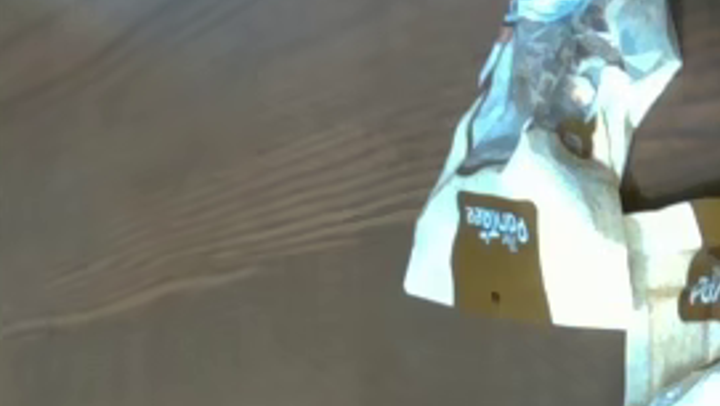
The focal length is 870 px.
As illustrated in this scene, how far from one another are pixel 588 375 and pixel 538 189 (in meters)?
0.104

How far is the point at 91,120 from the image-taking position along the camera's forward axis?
72.6cm

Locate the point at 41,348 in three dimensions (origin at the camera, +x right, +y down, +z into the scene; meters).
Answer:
(-0.254, 0.118, 0.704)

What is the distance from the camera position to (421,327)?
0.503 m

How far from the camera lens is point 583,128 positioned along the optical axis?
0.446 meters

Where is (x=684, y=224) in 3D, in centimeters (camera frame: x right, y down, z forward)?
(15.5, 1.0, 40.4)

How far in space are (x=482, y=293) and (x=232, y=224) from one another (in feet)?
0.711

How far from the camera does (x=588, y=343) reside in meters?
0.442

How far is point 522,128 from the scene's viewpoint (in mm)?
443

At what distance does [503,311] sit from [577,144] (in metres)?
0.095

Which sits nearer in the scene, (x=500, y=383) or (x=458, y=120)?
(x=500, y=383)

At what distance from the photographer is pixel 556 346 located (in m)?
0.453

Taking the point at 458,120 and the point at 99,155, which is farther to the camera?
the point at 99,155

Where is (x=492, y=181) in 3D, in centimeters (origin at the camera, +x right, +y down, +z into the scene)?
(6.8, -1.0, 44.1)

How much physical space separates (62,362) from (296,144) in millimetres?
268

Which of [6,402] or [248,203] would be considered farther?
[6,402]

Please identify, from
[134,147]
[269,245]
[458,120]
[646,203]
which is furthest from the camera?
[134,147]

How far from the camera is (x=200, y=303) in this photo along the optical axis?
612 mm

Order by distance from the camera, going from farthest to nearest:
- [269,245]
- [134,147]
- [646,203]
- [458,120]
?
[134,147] → [269,245] → [458,120] → [646,203]

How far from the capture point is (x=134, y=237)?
0.667 meters

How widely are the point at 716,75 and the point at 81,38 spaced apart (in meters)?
0.524

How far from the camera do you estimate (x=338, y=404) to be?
20.69 inches

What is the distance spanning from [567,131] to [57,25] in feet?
1.661
